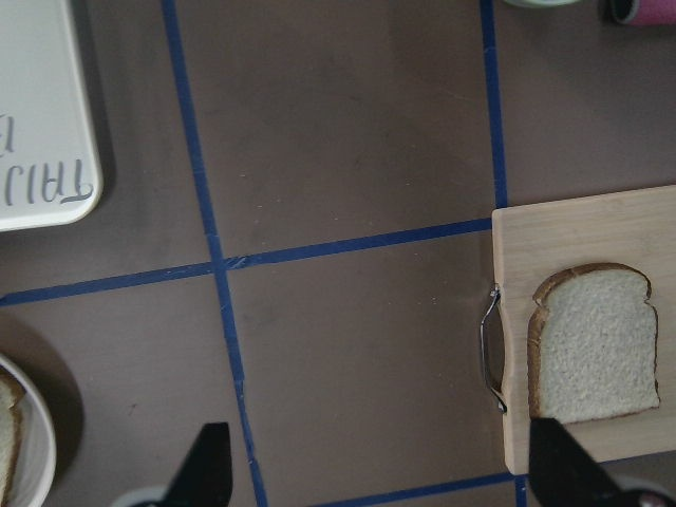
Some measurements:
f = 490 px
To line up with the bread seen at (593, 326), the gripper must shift right.
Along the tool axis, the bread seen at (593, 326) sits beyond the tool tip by 24cm.
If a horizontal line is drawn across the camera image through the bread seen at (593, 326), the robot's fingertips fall below it.
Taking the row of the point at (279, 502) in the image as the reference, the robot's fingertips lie above it.
